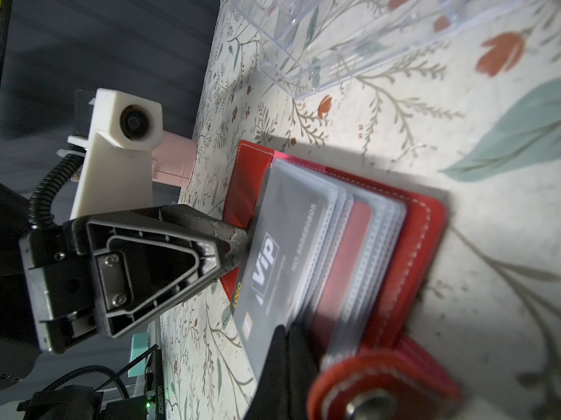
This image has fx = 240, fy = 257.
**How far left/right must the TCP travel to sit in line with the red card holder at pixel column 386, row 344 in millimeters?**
right by 27

